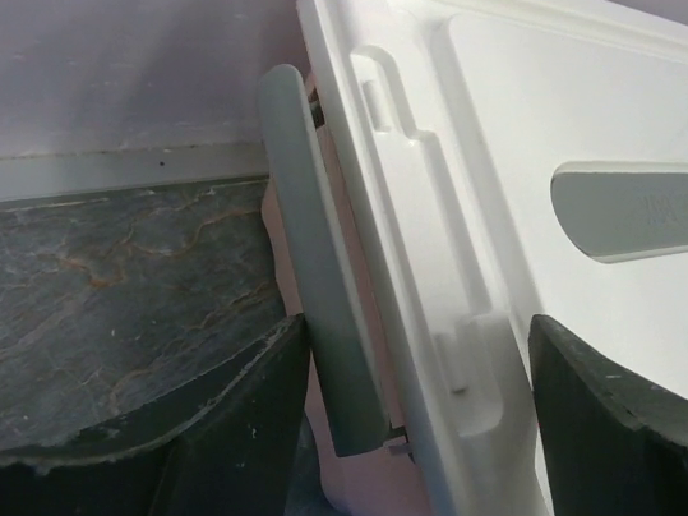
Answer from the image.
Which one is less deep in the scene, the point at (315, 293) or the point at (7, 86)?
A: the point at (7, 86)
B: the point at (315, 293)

B

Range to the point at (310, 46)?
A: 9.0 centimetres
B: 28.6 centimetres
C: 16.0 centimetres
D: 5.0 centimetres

C

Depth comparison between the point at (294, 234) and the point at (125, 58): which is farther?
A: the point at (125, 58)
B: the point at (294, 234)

A

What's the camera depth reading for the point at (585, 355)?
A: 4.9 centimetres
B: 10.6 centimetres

B

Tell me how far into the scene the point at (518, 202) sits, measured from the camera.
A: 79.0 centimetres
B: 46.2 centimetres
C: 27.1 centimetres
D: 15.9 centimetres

D

